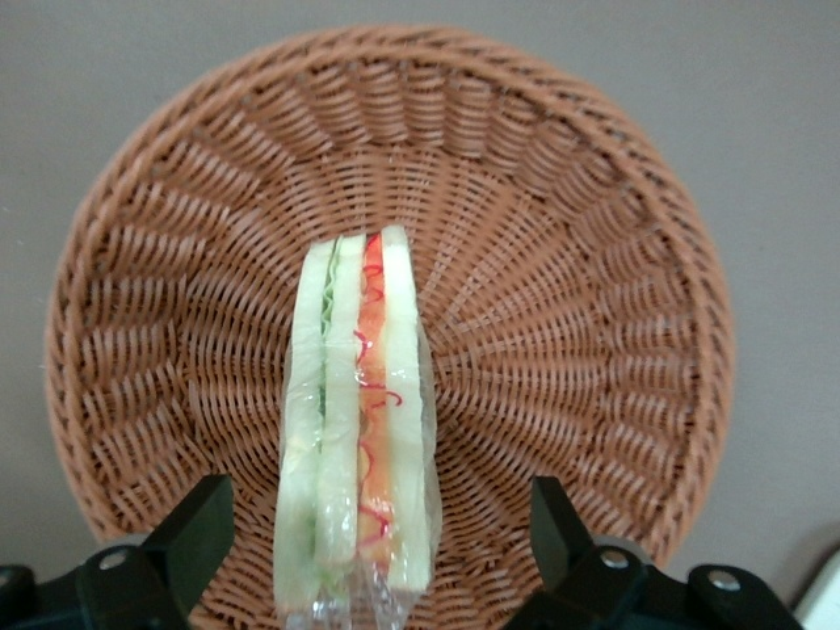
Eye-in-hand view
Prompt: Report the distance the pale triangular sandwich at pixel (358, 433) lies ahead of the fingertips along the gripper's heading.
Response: 0.6 cm.

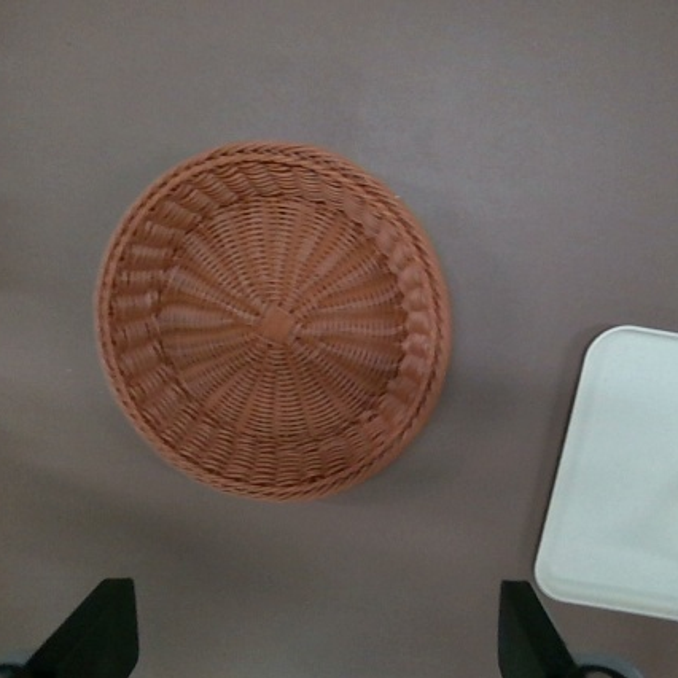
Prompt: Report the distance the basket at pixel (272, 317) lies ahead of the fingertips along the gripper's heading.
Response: 38.9 cm.

